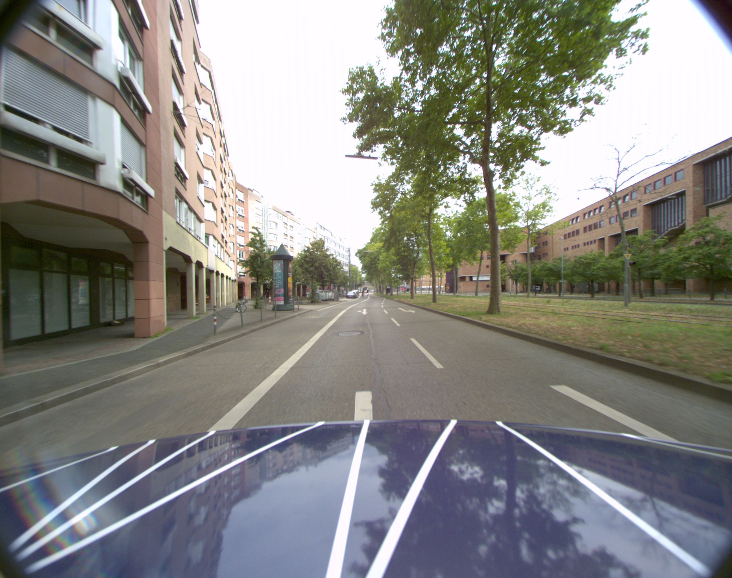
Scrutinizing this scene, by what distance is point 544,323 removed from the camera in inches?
393

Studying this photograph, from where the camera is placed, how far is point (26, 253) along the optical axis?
7.42 meters

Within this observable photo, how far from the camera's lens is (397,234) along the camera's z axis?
28.1 metres

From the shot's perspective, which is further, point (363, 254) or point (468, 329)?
point (363, 254)

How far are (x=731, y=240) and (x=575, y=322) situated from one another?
967 inches

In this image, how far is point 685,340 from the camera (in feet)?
20.7

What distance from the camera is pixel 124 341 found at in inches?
332

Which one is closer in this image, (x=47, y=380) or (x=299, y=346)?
(x=47, y=380)

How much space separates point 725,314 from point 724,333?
6774mm

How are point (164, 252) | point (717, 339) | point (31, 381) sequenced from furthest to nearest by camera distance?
1. point (164, 252)
2. point (717, 339)
3. point (31, 381)

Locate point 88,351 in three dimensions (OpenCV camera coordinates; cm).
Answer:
(-766, 164, 707)

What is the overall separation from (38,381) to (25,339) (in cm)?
446

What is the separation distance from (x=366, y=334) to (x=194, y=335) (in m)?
6.41

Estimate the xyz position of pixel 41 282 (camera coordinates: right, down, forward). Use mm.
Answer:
(-9976, -302, 7877)

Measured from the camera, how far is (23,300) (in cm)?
737

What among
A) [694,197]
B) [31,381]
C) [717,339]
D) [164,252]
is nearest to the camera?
[31,381]

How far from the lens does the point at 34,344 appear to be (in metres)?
7.55

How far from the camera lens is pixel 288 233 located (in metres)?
63.2

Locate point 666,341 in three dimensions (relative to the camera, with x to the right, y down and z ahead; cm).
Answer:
(736, 121, 632)

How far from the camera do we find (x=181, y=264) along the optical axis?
13958mm

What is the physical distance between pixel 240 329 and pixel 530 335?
10.8 meters

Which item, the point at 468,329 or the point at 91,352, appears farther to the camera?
the point at 468,329

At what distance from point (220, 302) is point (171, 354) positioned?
64.2 ft
